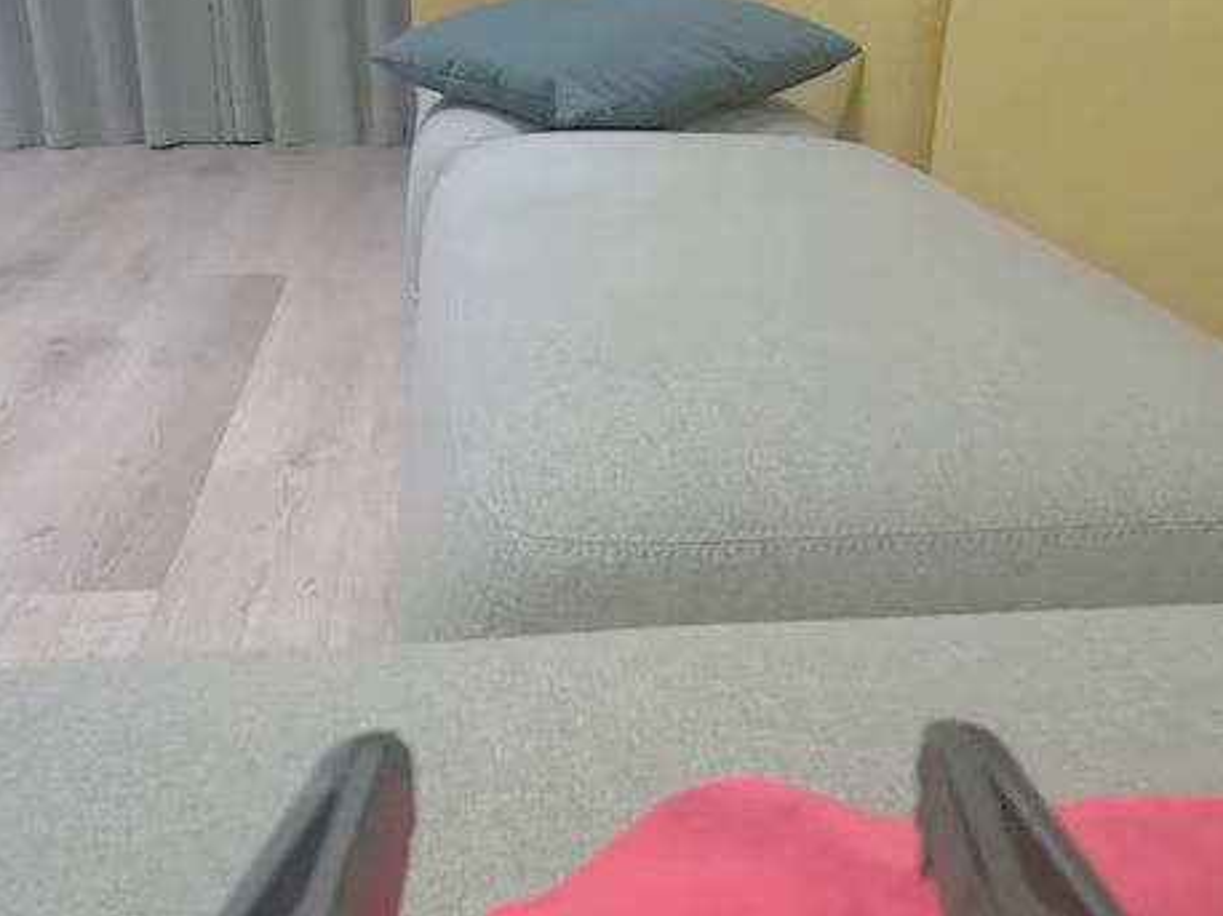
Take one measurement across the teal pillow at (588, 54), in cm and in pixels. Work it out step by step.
Real size ~ 65.5 cm
Opposite edges: (375, 54), (855, 54)
Apparent size = 855 - 375 = 480 px
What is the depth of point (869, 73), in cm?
173.9
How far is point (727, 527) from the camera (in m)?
0.63
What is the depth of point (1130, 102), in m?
1.12
